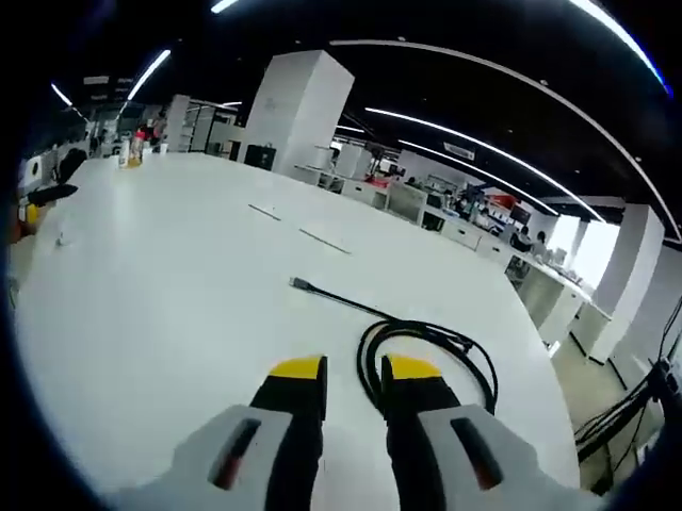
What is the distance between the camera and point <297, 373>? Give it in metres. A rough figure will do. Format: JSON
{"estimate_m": 0.1}
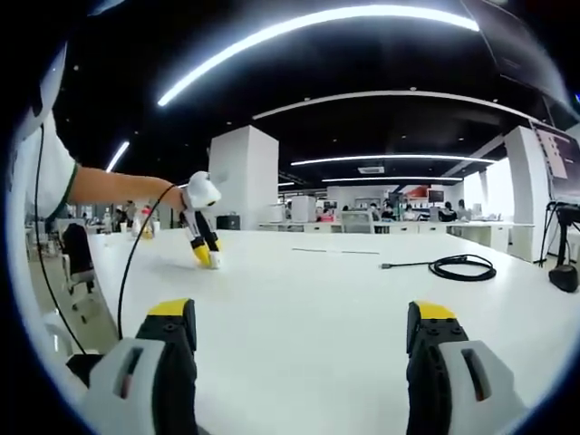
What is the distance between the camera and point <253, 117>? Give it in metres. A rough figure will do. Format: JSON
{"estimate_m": 3.1}
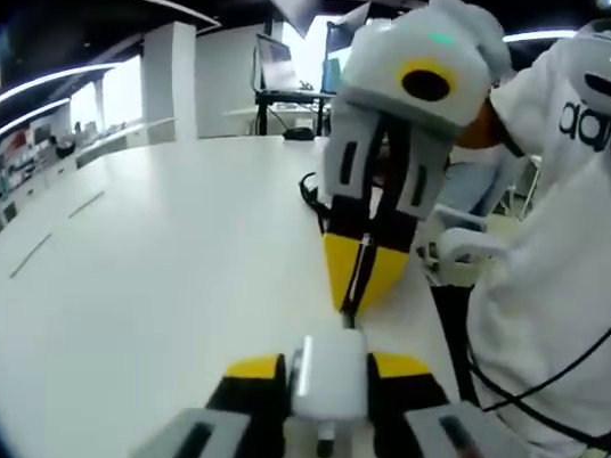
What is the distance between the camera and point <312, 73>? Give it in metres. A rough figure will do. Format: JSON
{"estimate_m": 3.7}
